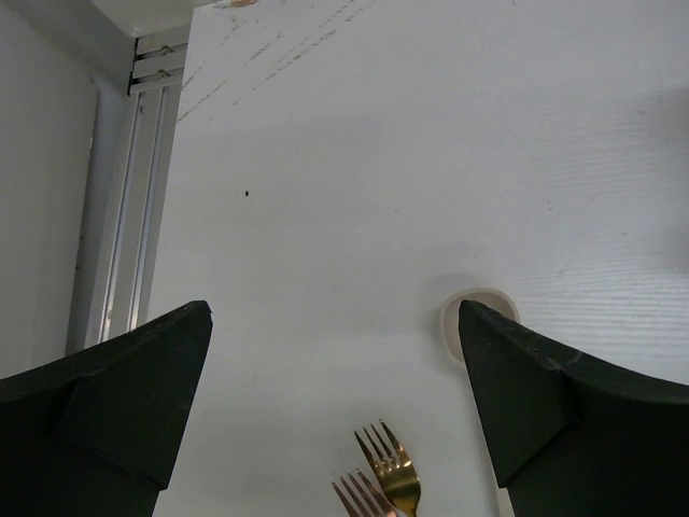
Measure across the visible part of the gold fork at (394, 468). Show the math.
Physical span: about 2.3 cm
Opposite edges: (377, 478), (410, 461)
Span in pixels = sqrt((410 - 377)^2 + (478 - 461)^2) = 37 px
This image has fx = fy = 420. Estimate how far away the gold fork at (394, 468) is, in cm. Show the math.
Depth = focal length * physical span / span in pixels = 420 * 2.3 / 37 = 26.1 cm
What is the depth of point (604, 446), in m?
0.066
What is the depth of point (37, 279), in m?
0.416
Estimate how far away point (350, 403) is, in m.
0.276
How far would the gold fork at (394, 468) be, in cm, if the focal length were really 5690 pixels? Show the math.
Depth = focal length * physical span / span in pixels = 5690 * 2.3 / 37 = 353.7 cm
